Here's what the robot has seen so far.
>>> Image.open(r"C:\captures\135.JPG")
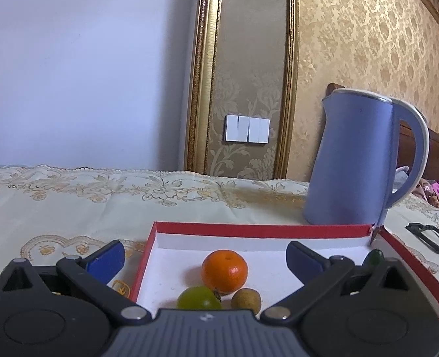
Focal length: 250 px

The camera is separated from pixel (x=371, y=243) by 314 mm.
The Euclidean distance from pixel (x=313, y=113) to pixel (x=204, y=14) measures 627 mm.
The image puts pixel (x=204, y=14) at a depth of 680 mm.
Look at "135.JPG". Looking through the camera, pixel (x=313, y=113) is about 1020 mm away.
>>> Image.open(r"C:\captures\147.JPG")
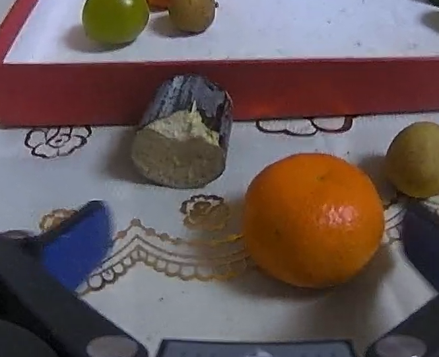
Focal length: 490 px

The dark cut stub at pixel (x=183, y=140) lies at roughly 171 mm from the camera.
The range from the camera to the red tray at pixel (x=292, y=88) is 202 mm.
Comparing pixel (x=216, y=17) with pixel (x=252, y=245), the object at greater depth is pixel (x=216, y=17).
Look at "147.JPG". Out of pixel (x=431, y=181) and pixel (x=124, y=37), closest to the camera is pixel (x=431, y=181).
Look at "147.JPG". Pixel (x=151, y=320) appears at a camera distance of 151 mm.
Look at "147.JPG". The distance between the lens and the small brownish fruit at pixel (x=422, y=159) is 167 mm.
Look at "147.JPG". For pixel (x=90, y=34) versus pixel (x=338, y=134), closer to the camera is pixel (x=338, y=134).
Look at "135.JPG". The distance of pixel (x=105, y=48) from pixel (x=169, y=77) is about 258 mm.
